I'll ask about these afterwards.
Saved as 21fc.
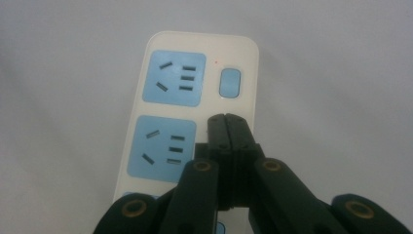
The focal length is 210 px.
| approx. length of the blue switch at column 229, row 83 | 0.018 metres. |
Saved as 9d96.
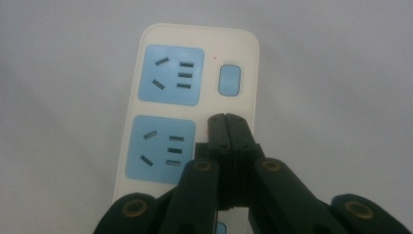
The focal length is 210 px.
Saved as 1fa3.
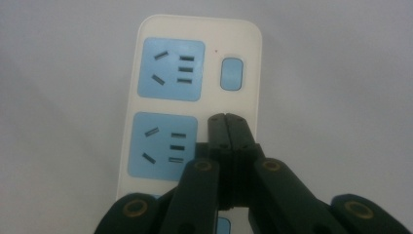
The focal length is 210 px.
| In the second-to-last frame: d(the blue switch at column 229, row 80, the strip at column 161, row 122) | 0.044 metres. |
